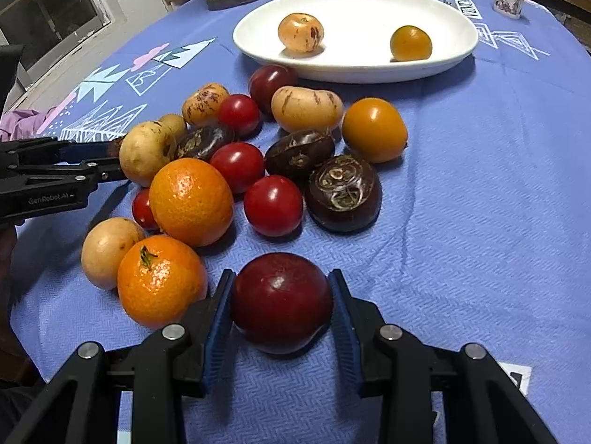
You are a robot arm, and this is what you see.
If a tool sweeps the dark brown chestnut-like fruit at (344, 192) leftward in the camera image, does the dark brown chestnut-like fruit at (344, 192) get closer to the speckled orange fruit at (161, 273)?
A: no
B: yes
B: yes
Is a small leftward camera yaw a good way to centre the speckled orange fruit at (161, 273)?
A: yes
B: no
A: yes
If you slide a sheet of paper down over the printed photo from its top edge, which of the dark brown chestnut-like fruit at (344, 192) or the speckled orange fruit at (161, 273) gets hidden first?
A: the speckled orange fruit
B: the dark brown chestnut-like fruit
B: the dark brown chestnut-like fruit
